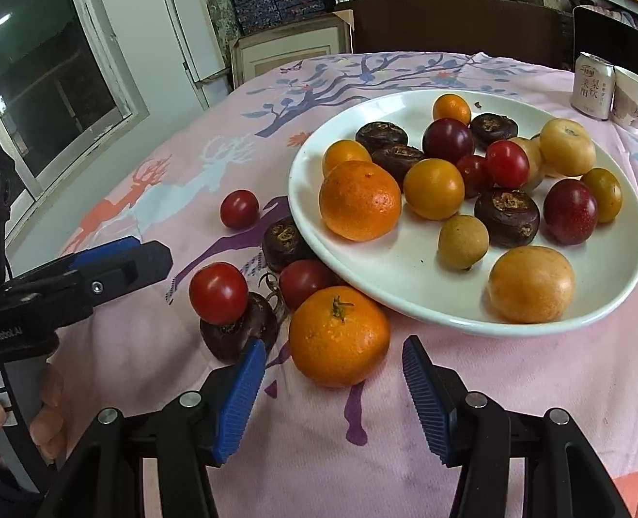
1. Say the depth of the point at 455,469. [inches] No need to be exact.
About 4 in.
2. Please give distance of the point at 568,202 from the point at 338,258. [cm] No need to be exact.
Somewhere around 14 cm.
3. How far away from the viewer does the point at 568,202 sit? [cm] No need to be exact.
Roughly 12 cm from the viewpoint.
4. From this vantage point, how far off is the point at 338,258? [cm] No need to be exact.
Close to 15 cm.
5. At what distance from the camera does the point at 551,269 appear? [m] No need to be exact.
The point at 551,269 sits about 0.10 m away.
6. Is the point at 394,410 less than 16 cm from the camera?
Yes.
